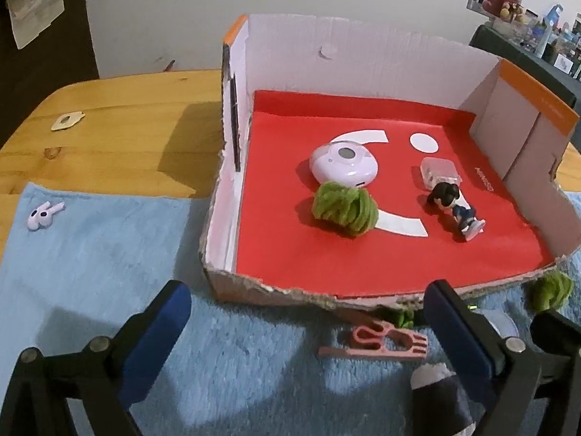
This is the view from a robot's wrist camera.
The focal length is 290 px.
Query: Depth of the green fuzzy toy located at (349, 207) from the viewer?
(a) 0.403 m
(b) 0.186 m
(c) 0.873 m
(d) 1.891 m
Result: b
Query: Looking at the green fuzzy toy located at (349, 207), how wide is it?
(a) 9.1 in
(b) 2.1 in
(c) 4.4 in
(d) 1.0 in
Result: d
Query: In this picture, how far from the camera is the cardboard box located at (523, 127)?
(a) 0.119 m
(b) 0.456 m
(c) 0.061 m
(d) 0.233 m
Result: d
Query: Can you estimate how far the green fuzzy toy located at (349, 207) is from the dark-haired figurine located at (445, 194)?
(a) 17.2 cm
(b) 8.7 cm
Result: b
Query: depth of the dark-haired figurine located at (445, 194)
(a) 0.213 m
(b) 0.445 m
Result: a
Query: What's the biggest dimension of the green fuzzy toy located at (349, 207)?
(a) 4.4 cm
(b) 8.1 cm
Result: a
